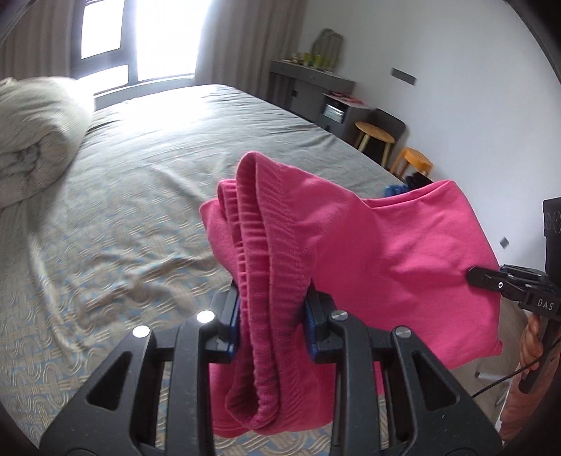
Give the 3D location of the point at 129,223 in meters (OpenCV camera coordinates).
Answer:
(-0.285, -0.001, 0.362)

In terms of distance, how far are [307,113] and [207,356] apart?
8.846 ft

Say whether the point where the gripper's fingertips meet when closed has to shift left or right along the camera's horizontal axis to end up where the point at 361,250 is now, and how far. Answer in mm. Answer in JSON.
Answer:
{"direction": "right", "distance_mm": 74}

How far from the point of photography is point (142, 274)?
302mm

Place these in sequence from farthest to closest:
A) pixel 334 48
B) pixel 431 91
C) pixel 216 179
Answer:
pixel 334 48 → pixel 431 91 → pixel 216 179

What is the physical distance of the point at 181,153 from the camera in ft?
1.80

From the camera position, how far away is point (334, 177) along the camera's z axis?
1.889ft

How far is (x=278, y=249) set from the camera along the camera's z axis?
9.2cm

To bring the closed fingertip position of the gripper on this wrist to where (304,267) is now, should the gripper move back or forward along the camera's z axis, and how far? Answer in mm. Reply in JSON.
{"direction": "back", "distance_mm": 29}

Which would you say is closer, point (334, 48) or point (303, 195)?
point (303, 195)

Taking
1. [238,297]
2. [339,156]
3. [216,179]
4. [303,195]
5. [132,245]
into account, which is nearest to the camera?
[238,297]

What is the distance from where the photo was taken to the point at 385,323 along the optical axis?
14.3cm

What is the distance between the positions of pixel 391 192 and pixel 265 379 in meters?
0.56

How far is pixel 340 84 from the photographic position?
5.487ft

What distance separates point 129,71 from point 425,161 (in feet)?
9.03

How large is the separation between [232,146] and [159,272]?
43.4 cm

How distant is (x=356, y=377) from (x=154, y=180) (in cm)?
53.4

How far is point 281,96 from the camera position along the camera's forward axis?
244.8cm

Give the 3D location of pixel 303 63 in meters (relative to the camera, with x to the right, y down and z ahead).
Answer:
(0.357, -1.853, 1.970)

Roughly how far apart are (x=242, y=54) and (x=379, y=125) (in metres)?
1.63

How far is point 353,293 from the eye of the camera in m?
0.15

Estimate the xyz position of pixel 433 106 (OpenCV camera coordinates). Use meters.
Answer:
(1.436, -1.052, 1.300)

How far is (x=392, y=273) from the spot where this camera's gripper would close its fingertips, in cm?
11.4

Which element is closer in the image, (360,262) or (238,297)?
(238,297)

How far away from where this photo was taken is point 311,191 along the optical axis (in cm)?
13.7

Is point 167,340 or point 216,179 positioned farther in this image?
point 216,179

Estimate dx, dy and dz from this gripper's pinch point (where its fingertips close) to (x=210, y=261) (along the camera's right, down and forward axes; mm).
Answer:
(-101, 27, 210)
